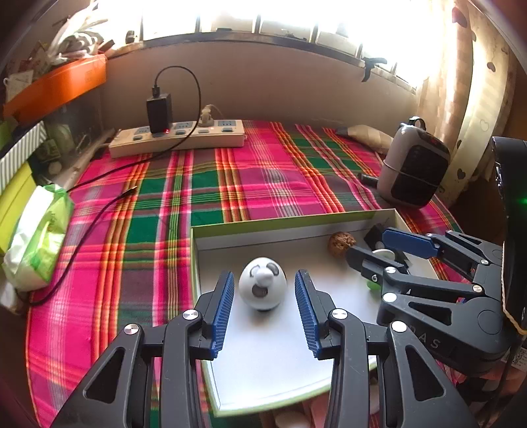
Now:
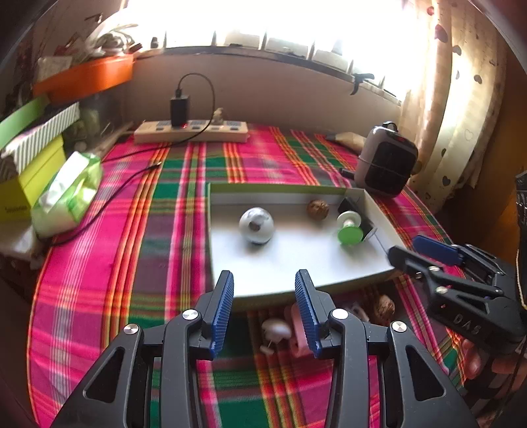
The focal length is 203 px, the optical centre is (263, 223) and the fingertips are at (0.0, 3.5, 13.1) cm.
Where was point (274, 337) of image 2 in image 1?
out of view
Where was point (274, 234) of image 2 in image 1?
[286, 292]
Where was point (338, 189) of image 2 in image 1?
[364, 213]
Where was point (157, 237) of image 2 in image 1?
[135, 303]
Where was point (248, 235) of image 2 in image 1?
[252, 302]
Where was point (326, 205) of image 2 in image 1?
[353, 240]
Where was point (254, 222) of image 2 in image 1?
[260, 284]
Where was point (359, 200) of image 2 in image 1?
[388, 220]
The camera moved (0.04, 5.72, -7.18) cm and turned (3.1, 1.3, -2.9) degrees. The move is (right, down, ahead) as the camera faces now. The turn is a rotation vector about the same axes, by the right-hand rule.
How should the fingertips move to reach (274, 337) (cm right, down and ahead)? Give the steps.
Same point in image 1: out of view, so can't triangulate
Estimated depth ≈ 14.5 cm
Right of the camera ≈ 0.9 cm
Down from the camera ≈ 9.1 cm
Offset = (right, down, depth) - fingertips = (0.9, 9.1, 14.5) - (0.0, 3.5, 13.1) = (0.9, 5.6, 1.4) cm
Between the fingers? no
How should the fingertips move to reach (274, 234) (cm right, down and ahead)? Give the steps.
Same point in image 1: (286, 292)
Lens distortion: small
Without the rotation = (286, 292) rotated by (-3.1, -1.3, 2.9) degrees = (278, 305)
Disparity in y = 305 - 234 = 71 px
Pixels from centre = 305 - 223 = 82 px
Depth = (focal length * move down - pixels from centre * move ahead) / disparity = (203 * 5.72 - 82 * (-7.18)) / 71 = (1161.16 - (-588.76)) / 71 = 1749.92 / 71 = 24.6 cm
Right of the camera = (x - centre x) * depth / focal length = (274 - 263) * 24.6 / 203 = 1.3 cm
Down from the camera = (y - centre y) * depth / focal length = (234 - 223) * 24.6 / 203 = 1.3 cm
Offset = (right, down, depth) - fingertips = (1.3, 1.3, 24.6) - (0.0, 3.5, 13.1) = (1.3, -2.2, 11.5) cm
Between the fingers? no
